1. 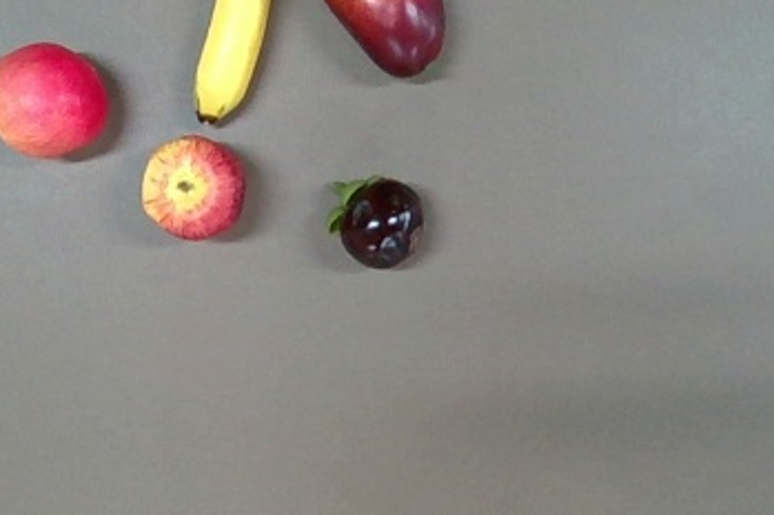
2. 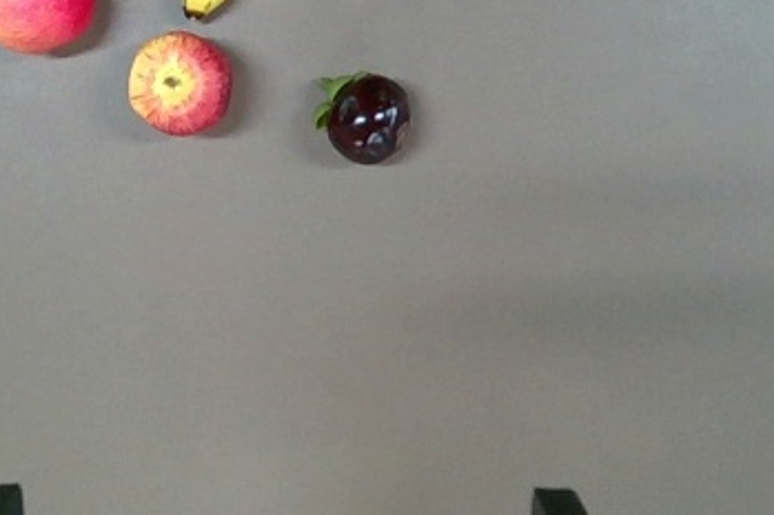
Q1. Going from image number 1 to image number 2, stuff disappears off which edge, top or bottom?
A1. top

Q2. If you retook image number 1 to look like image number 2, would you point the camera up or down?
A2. down

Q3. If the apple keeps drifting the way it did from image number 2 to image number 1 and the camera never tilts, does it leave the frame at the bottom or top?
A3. bottom

